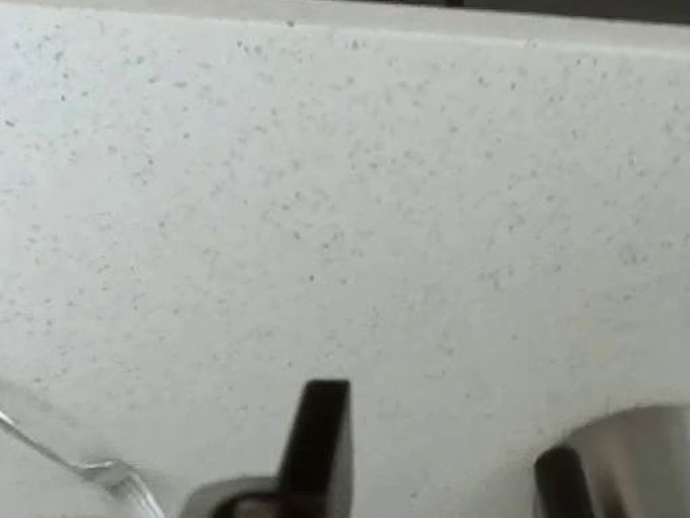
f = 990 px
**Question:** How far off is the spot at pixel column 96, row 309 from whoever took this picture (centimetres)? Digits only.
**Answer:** 55.7

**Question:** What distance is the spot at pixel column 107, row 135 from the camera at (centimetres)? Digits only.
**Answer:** 49.7

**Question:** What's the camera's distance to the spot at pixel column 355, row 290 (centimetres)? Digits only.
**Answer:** 54.0

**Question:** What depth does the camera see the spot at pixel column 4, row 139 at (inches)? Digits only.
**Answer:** 19.7

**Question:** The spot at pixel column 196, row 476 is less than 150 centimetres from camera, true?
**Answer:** yes

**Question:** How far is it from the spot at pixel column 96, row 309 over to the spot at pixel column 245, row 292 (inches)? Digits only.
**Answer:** 3.3

